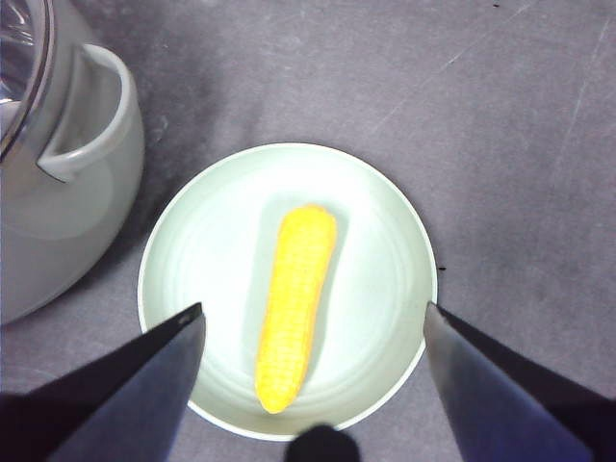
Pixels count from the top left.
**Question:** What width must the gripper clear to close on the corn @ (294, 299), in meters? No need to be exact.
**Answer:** It's about 0.03 m across.

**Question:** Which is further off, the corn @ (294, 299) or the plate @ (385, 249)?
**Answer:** The plate is the more distant one.

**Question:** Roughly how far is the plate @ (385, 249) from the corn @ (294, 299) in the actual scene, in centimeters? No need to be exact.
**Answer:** I'd say 8 cm.

